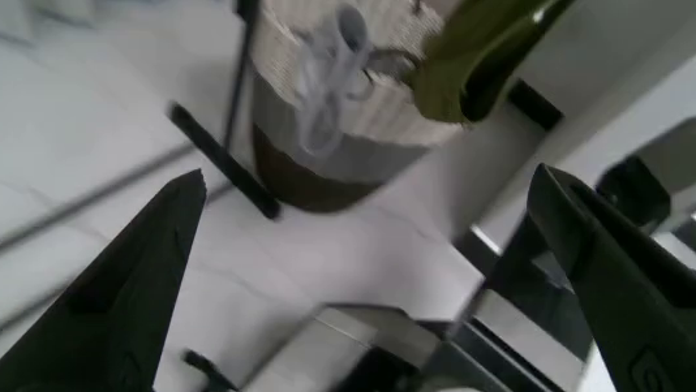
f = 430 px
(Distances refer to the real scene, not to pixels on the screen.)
- point column 116, row 223 distance from point column 306, row 25: 24.2 inches
- point column 563, row 304-point column 28, row 9 closer to camera: point column 563, row 304
- point column 365, row 201 depth from viewpoint: 46.6 inches
- point column 306, row 25 camera distance: 37.9 inches
- spatial distance point column 563, row 304 to point column 325, row 9: 29.7 inches
- point column 116, row 223 depth (from camera): 35.5 inches
